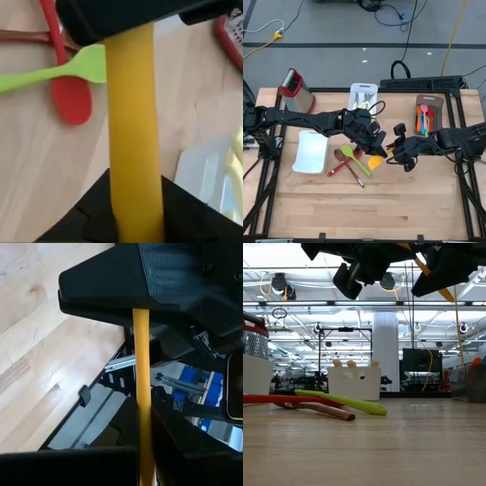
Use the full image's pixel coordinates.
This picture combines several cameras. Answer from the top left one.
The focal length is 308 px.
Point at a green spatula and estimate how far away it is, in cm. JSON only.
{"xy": [16, 79], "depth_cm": 28.9}
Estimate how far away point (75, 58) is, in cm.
32.5
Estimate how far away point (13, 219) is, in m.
0.269
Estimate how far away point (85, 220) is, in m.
0.067
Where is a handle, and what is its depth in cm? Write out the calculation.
Position in the image: (137, 192)
Edges: (110, 162), (159, 160)
Apparent size = √((159 - 110)² + (162 - 160)²) = 49 px
Real size ≈ 1.3 cm
Distance from the camera = focal length · real size / apparent size = 308 · 1.3 / 49 = 8.2 cm
